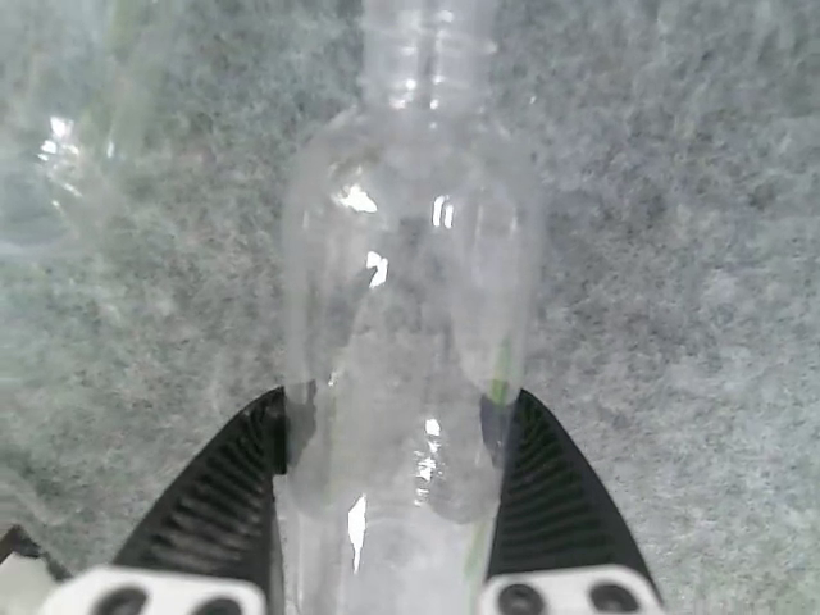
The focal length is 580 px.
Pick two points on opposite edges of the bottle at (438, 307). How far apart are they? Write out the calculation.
Real size ≈ 5.4 cm
Edge pixels: (286, 307), (529, 307)
Apparent size = 529 - 286 = 243 px
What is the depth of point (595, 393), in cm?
14.5
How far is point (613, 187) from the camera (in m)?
0.12
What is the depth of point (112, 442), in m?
0.14
